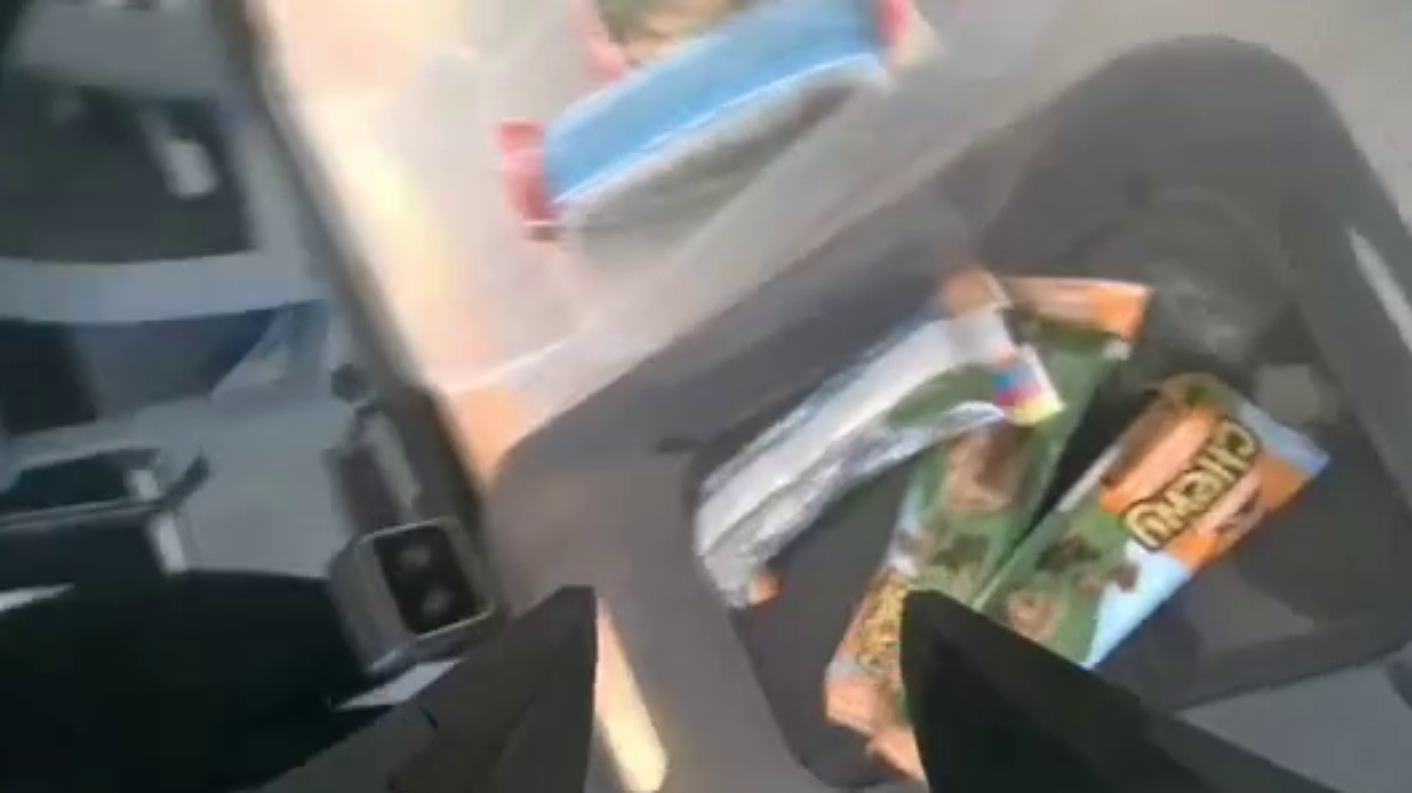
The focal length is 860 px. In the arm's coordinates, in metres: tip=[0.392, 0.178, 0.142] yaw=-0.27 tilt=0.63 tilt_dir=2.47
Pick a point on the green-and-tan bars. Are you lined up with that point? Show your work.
Green-and-tan bars: at (1074, 538)
Spot straight below the gripper: (996, 503)
Offset right in the picture ≈ 0.019 m
Offset up in the picture ≈ -0.005 m
Picture right, in the arm's axes = (cos(yaw), sin(yaw)) = (cos(-0.27), sin(-0.27)) = (0.964, -0.267)
Picture up, in the arm's axes = (-sin(yaw), cos(yaw)) = (0.267, 0.964)
Move = offset right · picture right + offset up · picture up = 0.019 · (0.964, -0.267) + (-0.005) · (0.267, 0.964) = (0.017, -0.010) m
New position = tip + move = (0.392, 0.178) + (0.017, -0.010) = (0.409, 0.168) m
Distance to move = √(0.017² + (-0.010)²) = 0.01972 m
Lined up (within 0.02 m)? 0.01972 < 0.02, so yes
